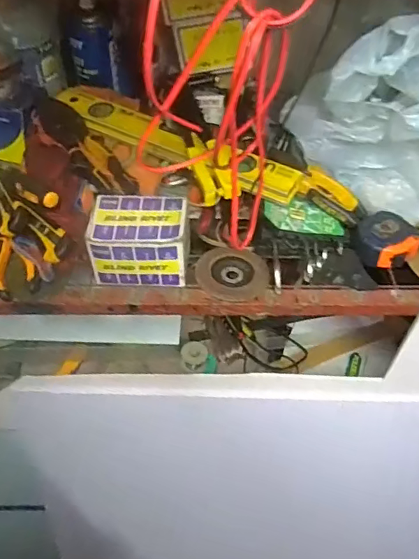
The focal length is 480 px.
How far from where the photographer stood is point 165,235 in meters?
0.571

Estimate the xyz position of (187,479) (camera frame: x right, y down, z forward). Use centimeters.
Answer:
(-7.1, 66.2, 155.9)

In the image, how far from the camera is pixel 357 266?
0.632m

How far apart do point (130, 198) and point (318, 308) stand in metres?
0.272

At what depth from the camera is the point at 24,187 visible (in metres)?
0.674

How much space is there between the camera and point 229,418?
154.1cm

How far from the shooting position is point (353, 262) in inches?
25.03

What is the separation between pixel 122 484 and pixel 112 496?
0.047m

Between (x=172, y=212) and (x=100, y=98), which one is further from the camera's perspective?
(x=100, y=98)

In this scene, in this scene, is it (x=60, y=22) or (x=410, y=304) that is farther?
(x=60, y=22)

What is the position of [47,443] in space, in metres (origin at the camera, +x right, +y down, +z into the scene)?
(-0.526, 0.536, 1.564)

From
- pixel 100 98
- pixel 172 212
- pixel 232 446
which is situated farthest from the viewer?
pixel 232 446

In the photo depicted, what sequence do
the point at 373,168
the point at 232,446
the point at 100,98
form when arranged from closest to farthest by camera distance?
the point at 373,168
the point at 100,98
the point at 232,446

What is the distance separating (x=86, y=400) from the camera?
1598 mm

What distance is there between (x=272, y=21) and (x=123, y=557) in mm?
1626

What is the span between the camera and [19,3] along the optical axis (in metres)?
0.714

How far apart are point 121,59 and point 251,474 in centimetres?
121.2

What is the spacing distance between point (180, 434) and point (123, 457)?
0.209m

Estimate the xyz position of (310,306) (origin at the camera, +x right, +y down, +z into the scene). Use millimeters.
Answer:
(129, 35, 605)

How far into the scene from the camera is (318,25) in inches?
31.09

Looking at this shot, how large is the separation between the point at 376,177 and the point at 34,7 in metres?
0.549

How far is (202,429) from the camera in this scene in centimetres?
155.7
